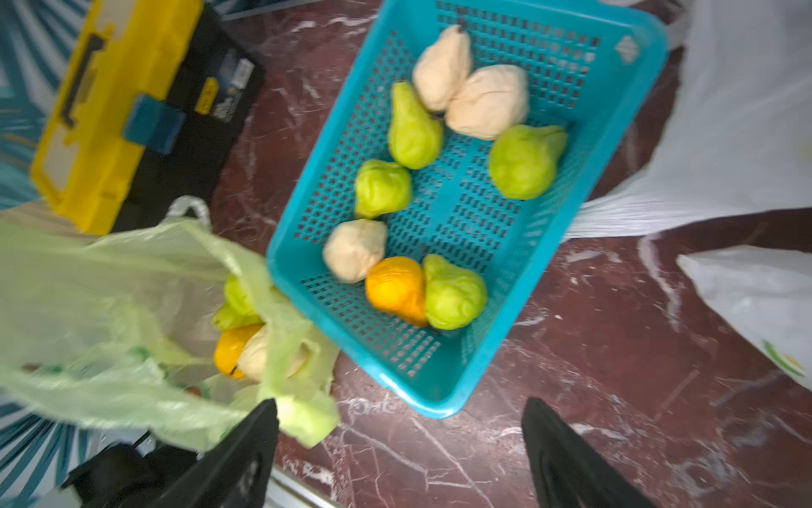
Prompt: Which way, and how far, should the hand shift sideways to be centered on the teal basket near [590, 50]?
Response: right 0.17 meters

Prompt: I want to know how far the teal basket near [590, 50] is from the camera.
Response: 0.25 meters

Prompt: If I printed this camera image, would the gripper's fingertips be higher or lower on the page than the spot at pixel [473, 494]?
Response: higher

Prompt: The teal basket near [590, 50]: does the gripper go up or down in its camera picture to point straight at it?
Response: up

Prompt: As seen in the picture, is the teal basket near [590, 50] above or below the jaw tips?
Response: above

